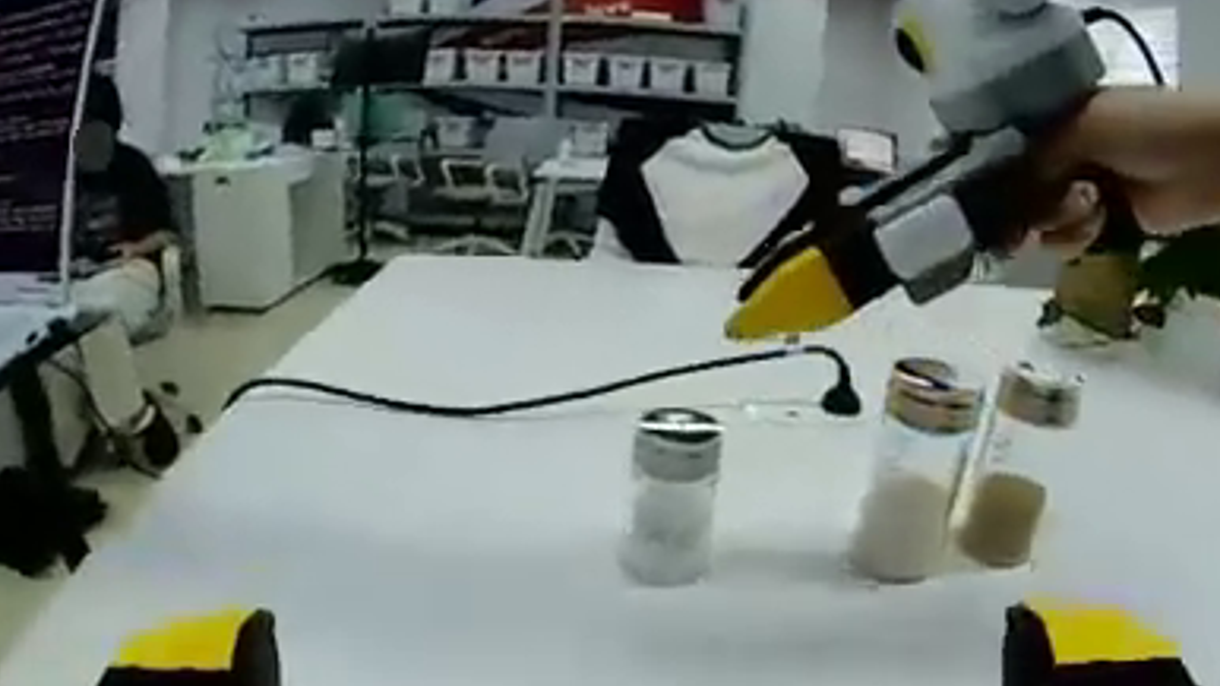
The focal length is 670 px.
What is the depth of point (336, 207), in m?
3.774
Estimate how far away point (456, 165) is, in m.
4.383
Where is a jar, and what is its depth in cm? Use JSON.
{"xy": [915, 472], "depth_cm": 33.1}
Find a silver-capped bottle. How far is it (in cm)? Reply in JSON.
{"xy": [671, 494], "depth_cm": 32.4}
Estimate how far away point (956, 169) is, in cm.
22.0
